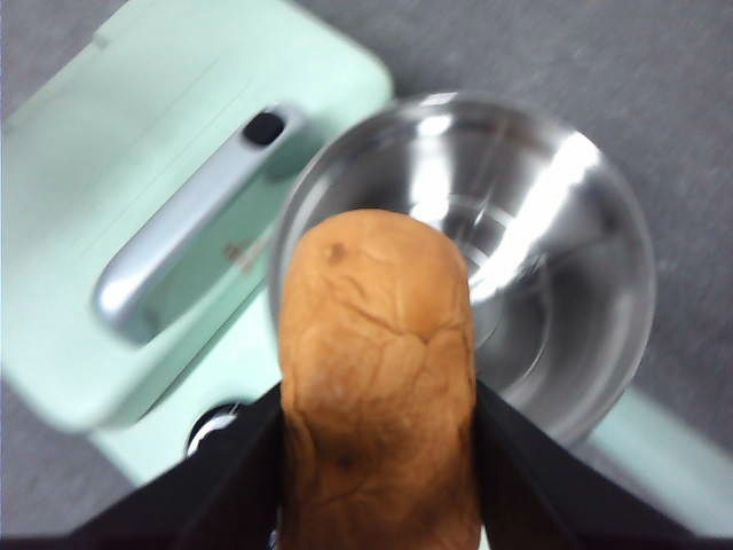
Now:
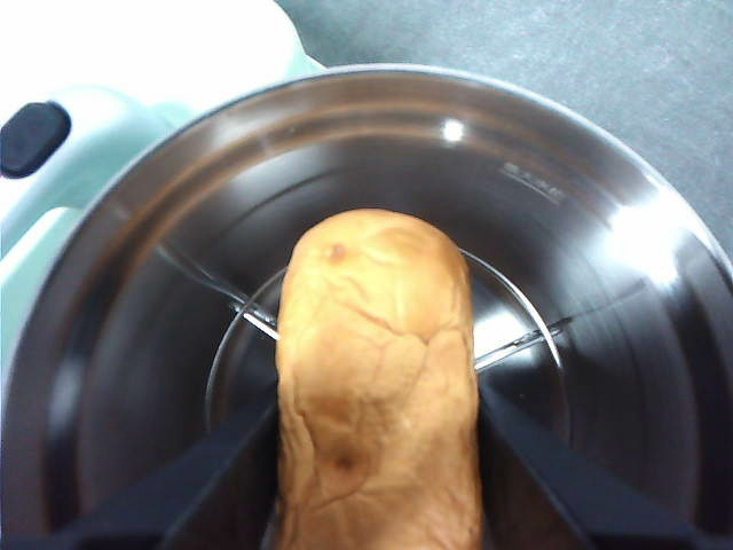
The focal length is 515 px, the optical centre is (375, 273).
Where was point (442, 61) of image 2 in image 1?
hidden
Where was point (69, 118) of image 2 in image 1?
[282, 123]
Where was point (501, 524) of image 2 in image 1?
on the gripper
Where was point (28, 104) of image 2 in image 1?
[263, 114]
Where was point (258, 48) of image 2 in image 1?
[368, 93]
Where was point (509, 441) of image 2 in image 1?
on the gripper
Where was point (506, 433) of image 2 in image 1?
on the gripper
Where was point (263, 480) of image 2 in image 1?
on the gripper
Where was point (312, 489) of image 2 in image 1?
moved
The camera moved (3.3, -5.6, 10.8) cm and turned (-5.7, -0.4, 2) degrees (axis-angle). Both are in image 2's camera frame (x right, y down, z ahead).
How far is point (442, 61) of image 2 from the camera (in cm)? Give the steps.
Match in image 1: hidden, so can't triangulate
Depth by eye ≈ 27.8 cm
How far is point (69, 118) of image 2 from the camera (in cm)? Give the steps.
Match in image 1: (282, 123)
Lens distortion: small
Without the rotation = (282, 123) rotated by (5.7, 0.4, -2) degrees = (276, 69)
Parallax in x = 276 - 69 = 207 px
Pixels from centre = 276 - 375 = -99 px
Depth = (focal length · move right - pixels from centre · move ahead) / parallax = (515 · 3.3 - (-99) · 10.8) / 207 = (1699.5 - (-1069.2)) / 207 = 2768.7 / 207 = 13.4 cm
